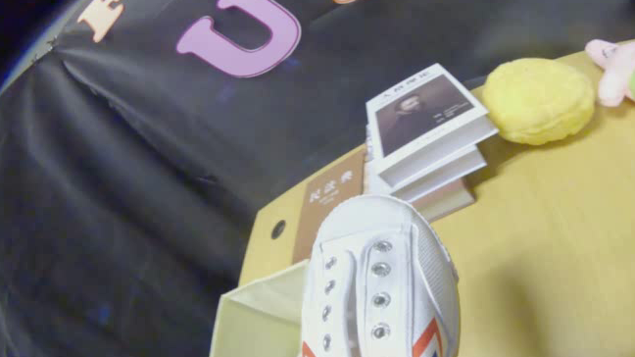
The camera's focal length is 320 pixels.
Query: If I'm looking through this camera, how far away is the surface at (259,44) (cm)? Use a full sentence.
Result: The surface at (259,44) has a depth from the camera of 79.0 cm.
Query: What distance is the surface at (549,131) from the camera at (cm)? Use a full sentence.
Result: Relative to the camera, the surface at (549,131) sits at a depth of 34.1 cm.
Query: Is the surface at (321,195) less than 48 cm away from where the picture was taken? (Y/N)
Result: N
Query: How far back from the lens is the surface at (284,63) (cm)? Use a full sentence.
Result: In camera coordinates, the surface at (284,63) has a depth of 81.6 cm.
